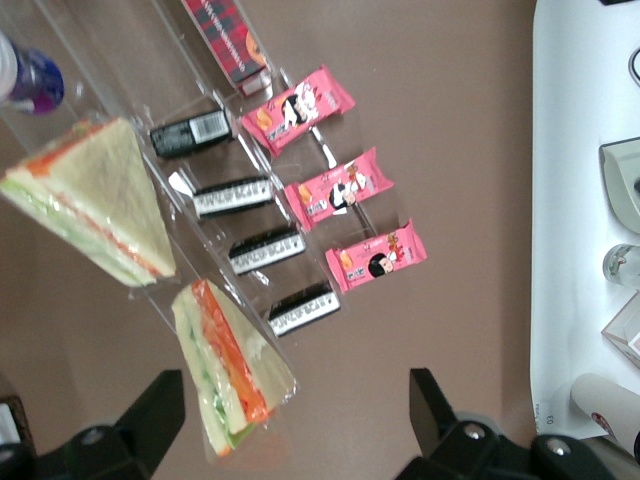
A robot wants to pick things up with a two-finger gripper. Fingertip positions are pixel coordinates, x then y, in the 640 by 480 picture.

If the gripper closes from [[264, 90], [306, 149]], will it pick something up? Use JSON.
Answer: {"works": true}

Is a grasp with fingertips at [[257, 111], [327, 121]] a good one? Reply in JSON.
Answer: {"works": false, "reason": "too_narrow"}

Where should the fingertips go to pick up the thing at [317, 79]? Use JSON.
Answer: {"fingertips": [[281, 86], [313, 138]]}

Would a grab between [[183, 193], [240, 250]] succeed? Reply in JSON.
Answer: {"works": false, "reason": "blocked"}

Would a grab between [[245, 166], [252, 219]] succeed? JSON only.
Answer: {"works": true}

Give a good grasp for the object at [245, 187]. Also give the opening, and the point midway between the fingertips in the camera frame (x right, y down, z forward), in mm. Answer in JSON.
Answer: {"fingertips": [[229, 170], [242, 220]], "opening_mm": 52, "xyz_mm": [-89, -45, 388]}

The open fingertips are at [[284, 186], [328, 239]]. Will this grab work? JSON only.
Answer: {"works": false, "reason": "off_balance"}

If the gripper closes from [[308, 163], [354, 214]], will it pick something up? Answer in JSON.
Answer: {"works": true}

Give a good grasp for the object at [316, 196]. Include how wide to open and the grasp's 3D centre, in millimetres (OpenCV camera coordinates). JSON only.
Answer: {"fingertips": [[323, 162], [349, 211]], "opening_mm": 69, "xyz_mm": [15, -66, 477]}

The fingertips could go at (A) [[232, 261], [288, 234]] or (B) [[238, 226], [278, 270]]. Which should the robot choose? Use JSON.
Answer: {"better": "B", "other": "finger_hits_object"}

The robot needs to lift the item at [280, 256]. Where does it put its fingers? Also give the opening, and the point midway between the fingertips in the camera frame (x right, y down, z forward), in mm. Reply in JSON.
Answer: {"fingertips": [[258, 222], [275, 268]], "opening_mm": 52, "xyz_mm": [-60, 6, 400]}

